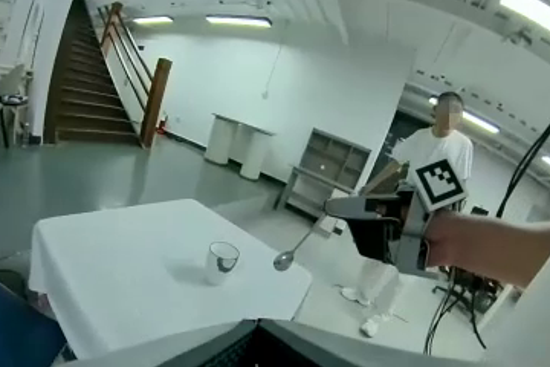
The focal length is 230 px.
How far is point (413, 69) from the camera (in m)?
3.00
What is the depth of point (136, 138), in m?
3.05
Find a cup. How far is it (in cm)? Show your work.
Position in the image: (222, 256)
Opposite edges: (219, 283), (225, 242)
Apparent size = √((225 − 219)² + (283 − 242)²) = 41 px
Actual size ≈ 10.7 cm
Depth = focal length × actual size ÷ apparent size = 230 × 10.7 ÷ 41 = 60.0 cm
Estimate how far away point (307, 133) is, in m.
3.32
